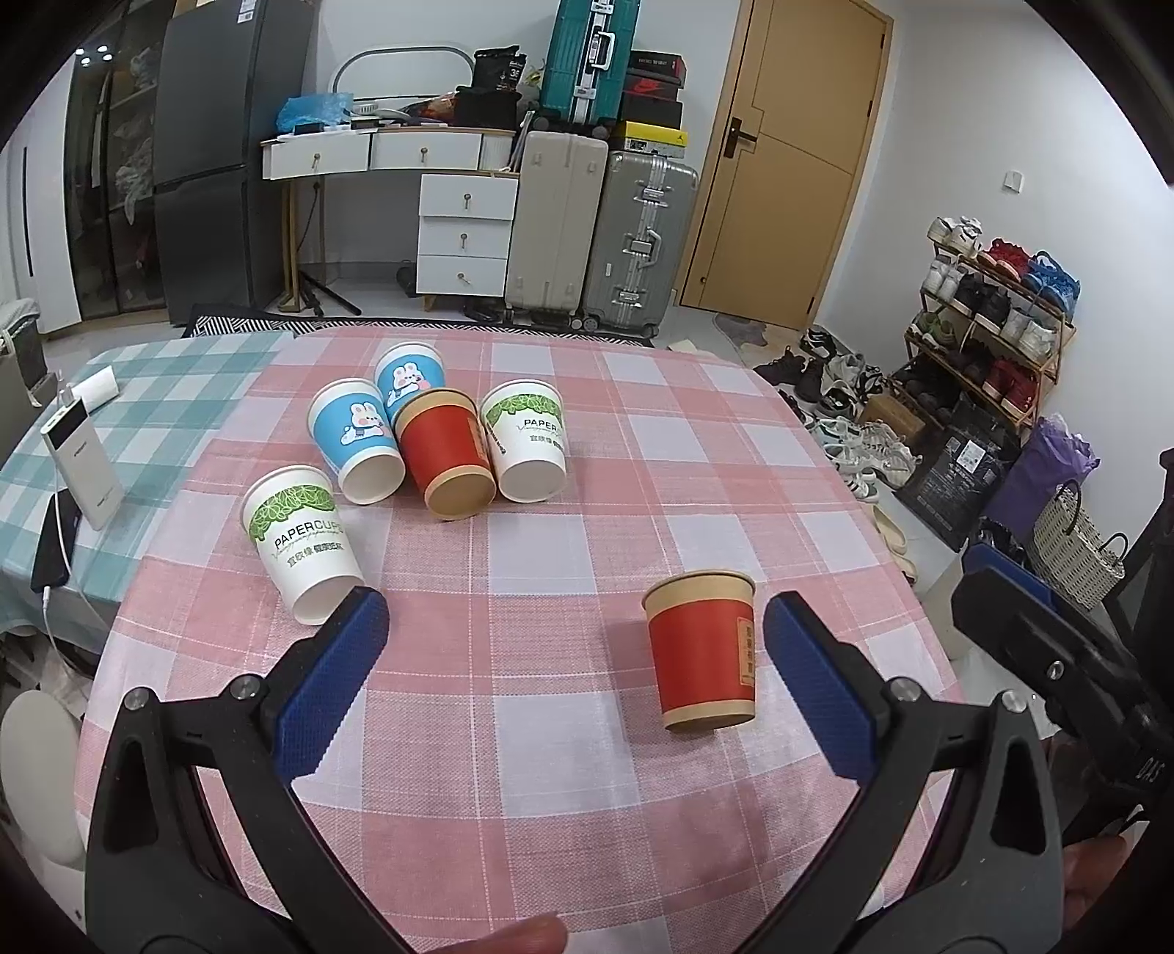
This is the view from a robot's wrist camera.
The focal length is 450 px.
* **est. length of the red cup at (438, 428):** 10.5 cm
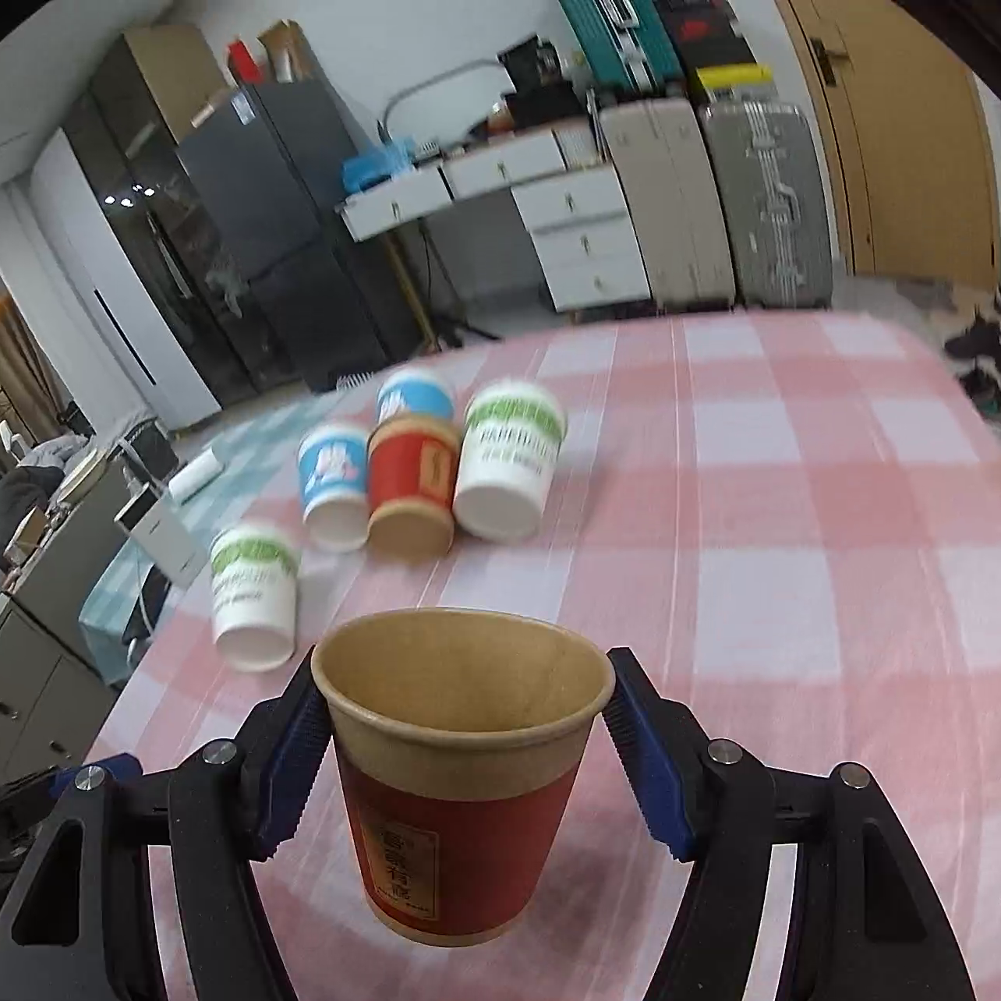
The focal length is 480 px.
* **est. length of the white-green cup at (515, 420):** 10.7 cm
